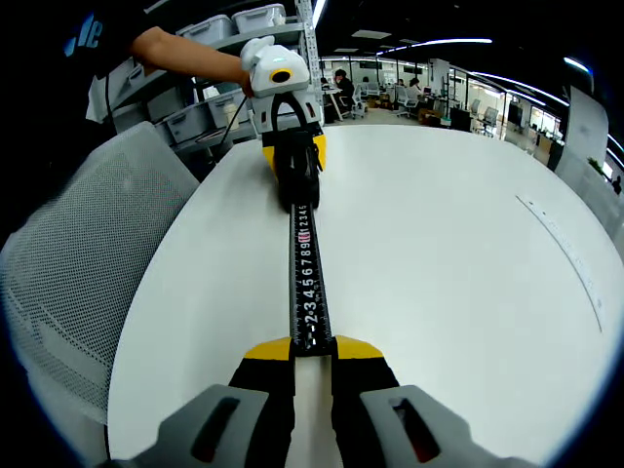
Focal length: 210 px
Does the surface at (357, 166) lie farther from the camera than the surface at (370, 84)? No.
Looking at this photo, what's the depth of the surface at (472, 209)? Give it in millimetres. 210 millimetres.
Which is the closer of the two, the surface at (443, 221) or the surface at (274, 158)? The surface at (443, 221).
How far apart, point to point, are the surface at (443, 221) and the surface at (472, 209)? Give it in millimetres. 66 millimetres.
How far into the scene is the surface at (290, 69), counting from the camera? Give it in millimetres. 183 millimetres.
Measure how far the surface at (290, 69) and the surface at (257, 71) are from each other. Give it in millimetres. 39 millimetres.
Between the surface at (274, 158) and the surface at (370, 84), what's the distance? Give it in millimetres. 6266 millimetres.
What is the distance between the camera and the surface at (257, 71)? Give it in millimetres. 175 millimetres.
